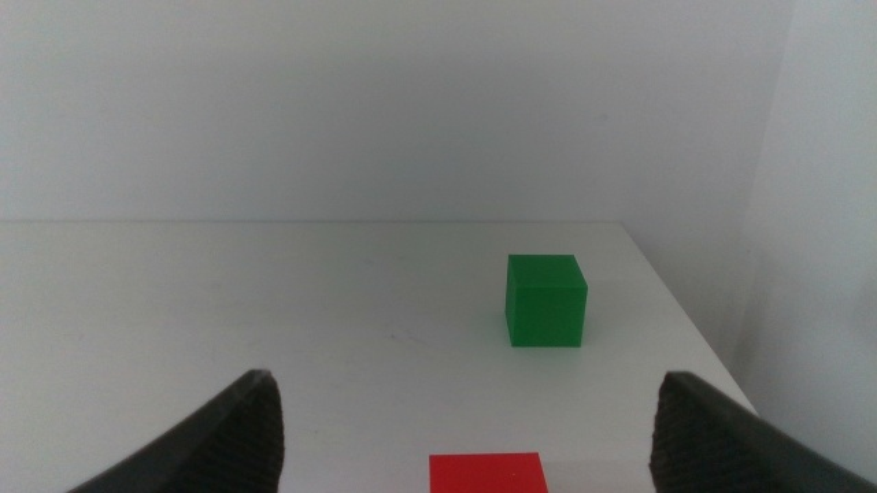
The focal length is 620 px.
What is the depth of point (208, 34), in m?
0.58
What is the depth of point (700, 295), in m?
0.73
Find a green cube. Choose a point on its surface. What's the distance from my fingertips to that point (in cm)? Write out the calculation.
Where the fingertips would meet: pixel (473, 410), depth ≈ 11.9 cm
Green cube: pixel (544, 300), depth ≈ 43.4 cm
Ahead = object depth - fingertip depth = 43.4 - 11.9 = 31.5 cm
Right of the fingertips ≈ 6.7 cm
Down from the fingertips ≈ 0.7 cm
Total distance = √(ahead² + right² + down²) = √(31.5² + 6.7² + 0.7²) = 32.2 cm
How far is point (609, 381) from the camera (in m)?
0.42
